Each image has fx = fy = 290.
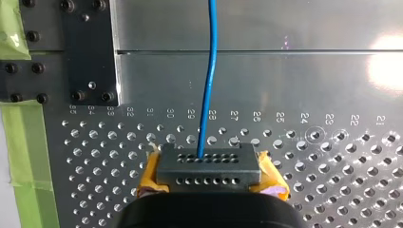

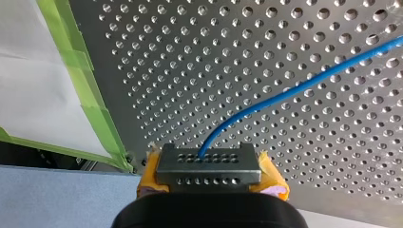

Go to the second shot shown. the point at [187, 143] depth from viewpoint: 0.401 m.
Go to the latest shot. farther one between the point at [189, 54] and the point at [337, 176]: The point at [337, 176].
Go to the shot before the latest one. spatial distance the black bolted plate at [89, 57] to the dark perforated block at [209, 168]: 0.199 m.
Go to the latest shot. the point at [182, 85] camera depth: 0.327 m.
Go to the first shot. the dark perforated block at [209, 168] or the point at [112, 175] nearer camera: The dark perforated block at [209, 168].
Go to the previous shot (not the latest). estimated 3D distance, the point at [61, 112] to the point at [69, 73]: 0.043 m.
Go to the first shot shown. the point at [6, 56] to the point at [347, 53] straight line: 0.314 m.
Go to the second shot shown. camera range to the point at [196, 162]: 0.115 m.
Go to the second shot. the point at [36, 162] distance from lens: 0.945 m.
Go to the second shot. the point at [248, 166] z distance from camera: 0.111 m.
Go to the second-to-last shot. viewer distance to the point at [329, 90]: 0.238 m.
